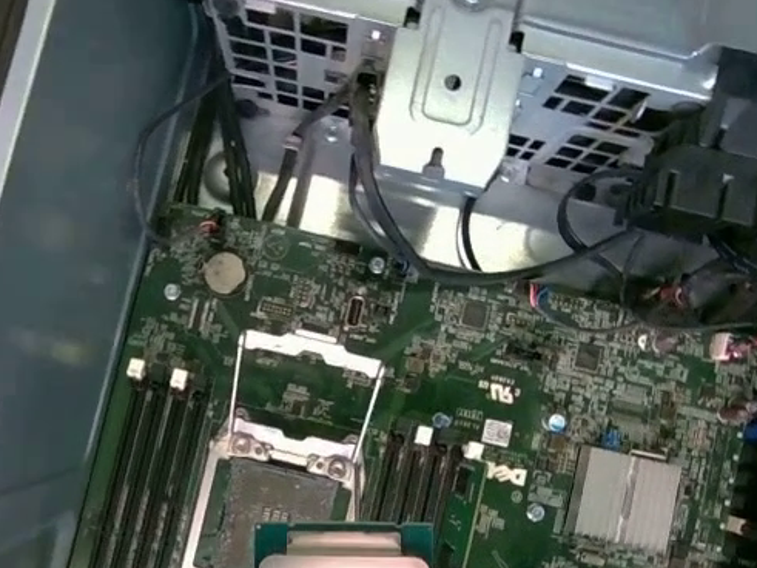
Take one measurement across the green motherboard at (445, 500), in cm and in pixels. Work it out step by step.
Physical size ≈ 30.1 cm
Edges: (103, 420), (715, 564)
Size in pixels = √((715 − 103)² + (564 − 420)²) = 629 px
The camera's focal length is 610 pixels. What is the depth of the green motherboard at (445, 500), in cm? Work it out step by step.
Distance = focal length × physical size ÷ size in pixels = 610 × 30.1 ÷ 629 = 29.2 cm
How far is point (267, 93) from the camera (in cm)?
30.3
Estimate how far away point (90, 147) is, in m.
0.212
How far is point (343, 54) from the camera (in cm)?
25.3
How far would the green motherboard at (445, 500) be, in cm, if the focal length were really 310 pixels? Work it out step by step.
Distance = focal length × physical size ÷ size in pixels = 310 × 30.1 ÷ 629 = 14.8 cm
